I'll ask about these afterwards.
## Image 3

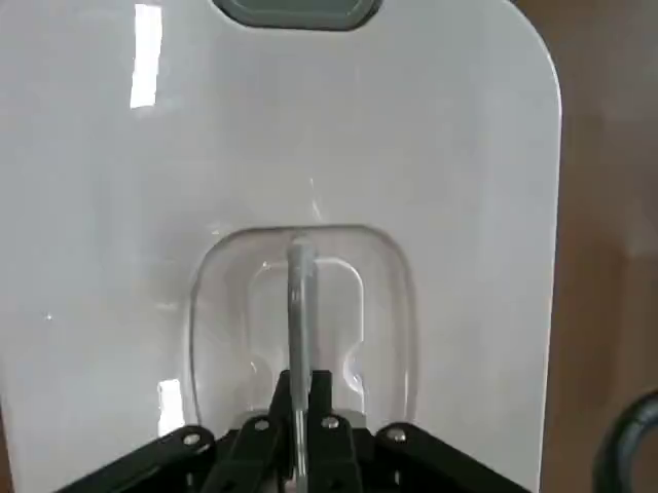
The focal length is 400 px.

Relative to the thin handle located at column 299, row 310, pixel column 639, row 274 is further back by 10.5 inches.
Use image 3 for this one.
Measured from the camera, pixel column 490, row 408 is 7.5 inches away.
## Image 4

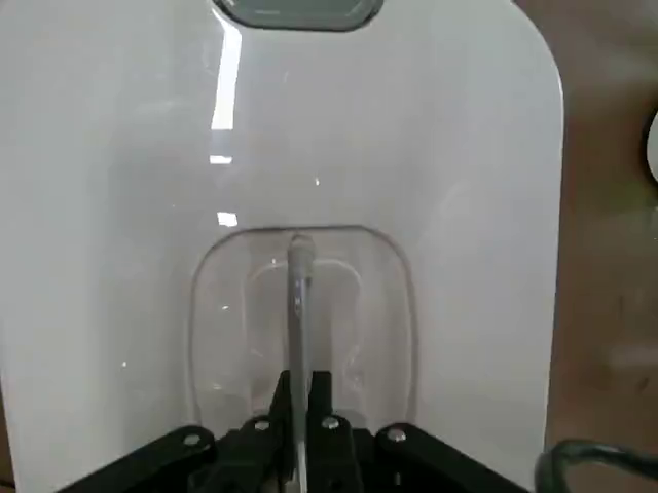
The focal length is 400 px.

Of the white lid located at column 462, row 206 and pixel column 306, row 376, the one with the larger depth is the white lid located at column 462, row 206.
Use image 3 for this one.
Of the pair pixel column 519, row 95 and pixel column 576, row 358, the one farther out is pixel column 576, row 358.
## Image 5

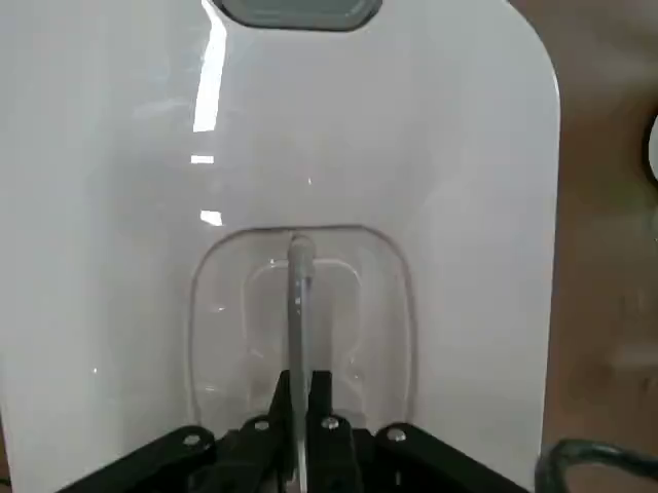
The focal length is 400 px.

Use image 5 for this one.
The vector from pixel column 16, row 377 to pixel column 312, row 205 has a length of 4.6 inches.
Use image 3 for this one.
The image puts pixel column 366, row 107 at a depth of 6.2 inches.
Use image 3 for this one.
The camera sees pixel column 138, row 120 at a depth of 5.5 inches.
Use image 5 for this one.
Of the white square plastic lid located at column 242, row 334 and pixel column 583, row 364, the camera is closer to the white square plastic lid located at column 242, row 334.
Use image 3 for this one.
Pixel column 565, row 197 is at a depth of 15.6 inches.
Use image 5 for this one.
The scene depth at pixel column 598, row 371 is 24.3 inches.
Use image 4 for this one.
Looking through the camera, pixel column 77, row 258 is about 5.5 inches away.
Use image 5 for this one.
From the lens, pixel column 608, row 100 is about 20.2 inches away.
